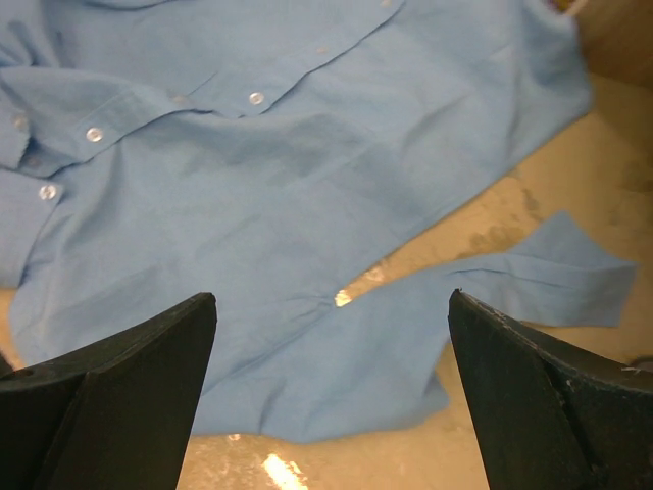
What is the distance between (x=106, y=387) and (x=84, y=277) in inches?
11.03

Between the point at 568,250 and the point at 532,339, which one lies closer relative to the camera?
the point at 532,339

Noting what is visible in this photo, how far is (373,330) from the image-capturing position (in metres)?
0.345

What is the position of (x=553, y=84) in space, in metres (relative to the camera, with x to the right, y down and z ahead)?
(0.229, -0.174, 0.415)

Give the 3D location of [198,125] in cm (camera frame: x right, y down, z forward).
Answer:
(-11.5, -10.6, 33.7)

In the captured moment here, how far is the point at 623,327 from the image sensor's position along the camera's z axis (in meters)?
0.389

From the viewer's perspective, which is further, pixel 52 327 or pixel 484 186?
pixel 484 186

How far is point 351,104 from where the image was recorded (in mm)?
387

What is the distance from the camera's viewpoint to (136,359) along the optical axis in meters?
0.089

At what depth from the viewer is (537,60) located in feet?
1.325

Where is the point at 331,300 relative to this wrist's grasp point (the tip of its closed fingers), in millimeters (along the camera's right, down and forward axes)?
(-2, 26, 209)

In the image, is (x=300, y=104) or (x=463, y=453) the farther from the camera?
(x=300, y=104)

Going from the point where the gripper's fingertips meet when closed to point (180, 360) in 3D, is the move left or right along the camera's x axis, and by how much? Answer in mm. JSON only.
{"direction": "left", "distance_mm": 43}

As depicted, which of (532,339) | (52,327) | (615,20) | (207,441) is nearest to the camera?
(532,339)

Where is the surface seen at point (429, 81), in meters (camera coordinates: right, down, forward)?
(0.095, -0.171, 0.402)

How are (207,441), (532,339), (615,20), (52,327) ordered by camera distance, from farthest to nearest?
(615,20), (207,441), (52,327), (532,339)

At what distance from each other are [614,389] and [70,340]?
0.351 meters

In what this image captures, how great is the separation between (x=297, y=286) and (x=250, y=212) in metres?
0.079

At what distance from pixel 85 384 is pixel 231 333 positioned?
27.9cm

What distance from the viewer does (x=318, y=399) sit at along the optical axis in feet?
1.105

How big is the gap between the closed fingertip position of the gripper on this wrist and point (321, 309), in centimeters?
20.9

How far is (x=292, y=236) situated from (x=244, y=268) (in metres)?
0.051

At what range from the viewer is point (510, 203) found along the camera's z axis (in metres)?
0.399

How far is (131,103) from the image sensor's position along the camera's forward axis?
1.062 ft

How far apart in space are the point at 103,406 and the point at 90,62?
0.379 m

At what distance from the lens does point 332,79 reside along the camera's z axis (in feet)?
1.287

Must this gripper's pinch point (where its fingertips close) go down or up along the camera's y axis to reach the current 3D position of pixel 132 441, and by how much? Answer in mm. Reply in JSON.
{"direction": "down", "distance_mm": 24}
